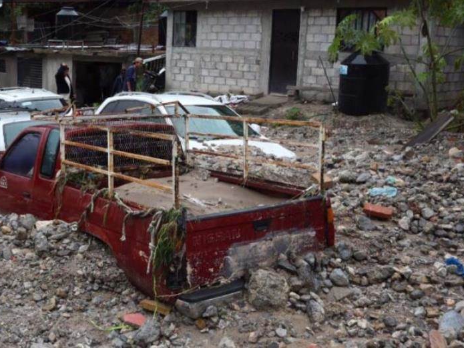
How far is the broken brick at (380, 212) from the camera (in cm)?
772.7
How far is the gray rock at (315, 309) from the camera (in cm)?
554.7
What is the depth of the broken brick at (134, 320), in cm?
558.6
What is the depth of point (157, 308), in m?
5.566
